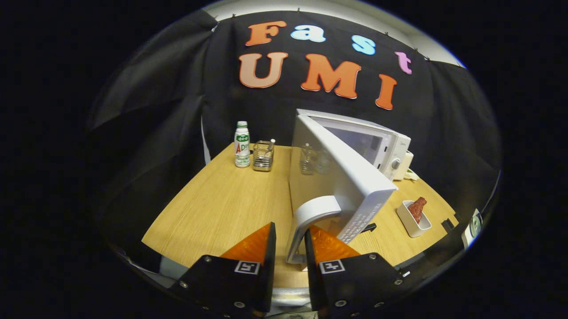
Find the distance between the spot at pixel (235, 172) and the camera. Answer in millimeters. 509
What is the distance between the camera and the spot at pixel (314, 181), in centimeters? 19.5
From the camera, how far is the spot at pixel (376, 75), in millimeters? 623
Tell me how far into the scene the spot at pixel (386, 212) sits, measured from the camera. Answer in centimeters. 35.6
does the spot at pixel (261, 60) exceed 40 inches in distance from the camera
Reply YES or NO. NO.
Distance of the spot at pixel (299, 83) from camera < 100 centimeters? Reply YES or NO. YES.
